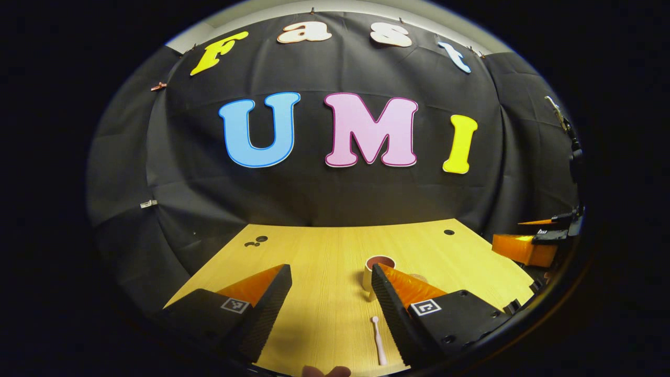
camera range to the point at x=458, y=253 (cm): 47.1
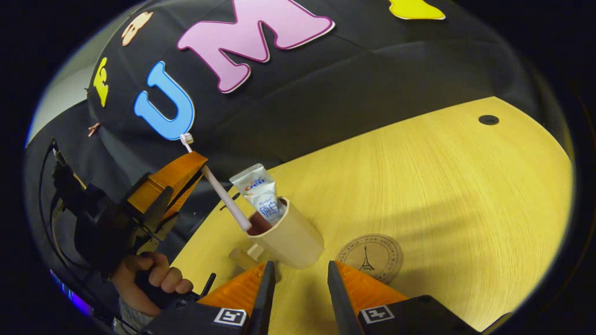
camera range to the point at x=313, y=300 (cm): 17.6
